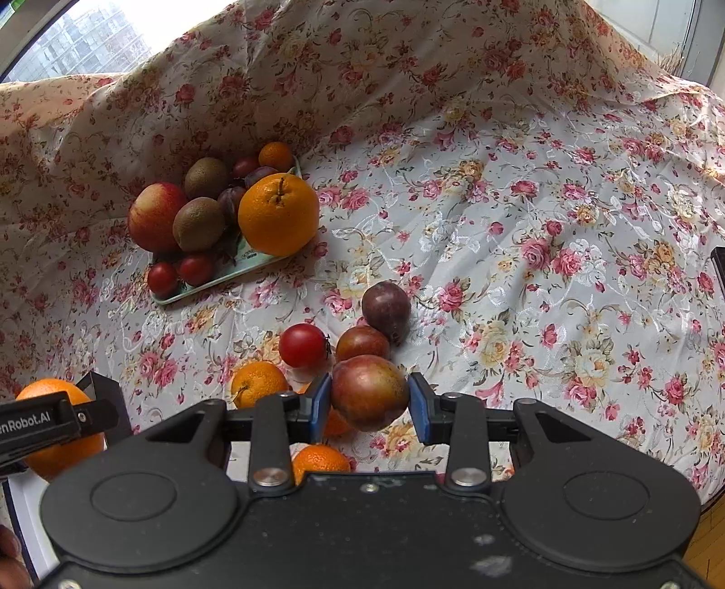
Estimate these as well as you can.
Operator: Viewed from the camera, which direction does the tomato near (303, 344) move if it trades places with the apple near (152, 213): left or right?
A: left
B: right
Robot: A
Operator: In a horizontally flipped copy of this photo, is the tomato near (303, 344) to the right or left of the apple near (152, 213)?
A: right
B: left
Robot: B
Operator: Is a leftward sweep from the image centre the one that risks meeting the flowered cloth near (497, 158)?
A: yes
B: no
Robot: B
